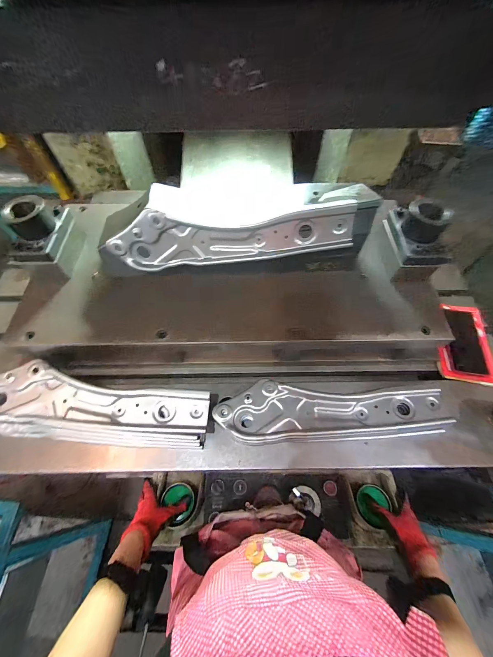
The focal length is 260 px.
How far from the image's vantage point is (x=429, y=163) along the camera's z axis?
82.3 cm

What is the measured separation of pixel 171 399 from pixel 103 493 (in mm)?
1184

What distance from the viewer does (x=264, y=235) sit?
1.571 ft

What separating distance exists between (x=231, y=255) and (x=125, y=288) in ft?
0.847

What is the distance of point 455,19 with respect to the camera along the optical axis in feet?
1.620

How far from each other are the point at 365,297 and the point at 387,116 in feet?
1.597

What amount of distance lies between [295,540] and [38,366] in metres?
0.537

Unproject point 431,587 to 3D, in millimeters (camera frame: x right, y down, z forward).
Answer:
(295, 412, 420)

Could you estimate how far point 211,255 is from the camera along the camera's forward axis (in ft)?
1.666

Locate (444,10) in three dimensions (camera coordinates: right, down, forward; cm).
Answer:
(37.2, -59.9, 49.8)

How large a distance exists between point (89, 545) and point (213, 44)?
1.693 meters

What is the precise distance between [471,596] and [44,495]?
1863 millimetres

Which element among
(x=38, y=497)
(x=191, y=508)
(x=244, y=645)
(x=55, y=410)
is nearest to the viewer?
(x=244, y=645)

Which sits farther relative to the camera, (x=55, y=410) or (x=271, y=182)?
(x=271, y=182)

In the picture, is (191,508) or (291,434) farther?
(191,508)

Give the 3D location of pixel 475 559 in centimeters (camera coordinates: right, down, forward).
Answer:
(87.6, 88.4, 101.0)

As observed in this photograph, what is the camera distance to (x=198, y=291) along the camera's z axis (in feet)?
2.220

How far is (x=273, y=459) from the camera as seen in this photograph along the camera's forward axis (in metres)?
0.511

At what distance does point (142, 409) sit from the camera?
49.3cm

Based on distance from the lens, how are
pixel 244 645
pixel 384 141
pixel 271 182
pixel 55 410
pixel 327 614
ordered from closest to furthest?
pixel 244 645 < pixel 327 614 < pixel 55 410 < pixel 384 141 < pixel 271 182

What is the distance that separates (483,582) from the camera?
3.285ft

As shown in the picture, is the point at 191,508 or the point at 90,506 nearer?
the point at 191,508

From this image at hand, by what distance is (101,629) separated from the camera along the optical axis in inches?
13.40
